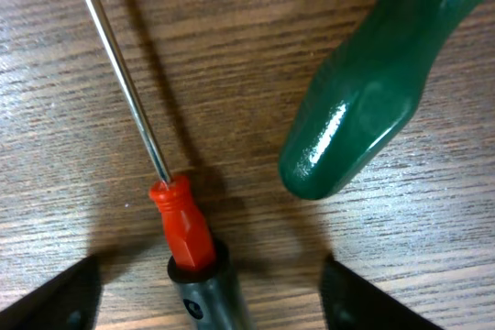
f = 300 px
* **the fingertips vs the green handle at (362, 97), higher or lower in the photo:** lower
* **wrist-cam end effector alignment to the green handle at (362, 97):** 1 in to the right, 2 in up
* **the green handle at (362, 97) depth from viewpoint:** 2 in
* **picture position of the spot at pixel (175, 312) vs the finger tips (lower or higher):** lower
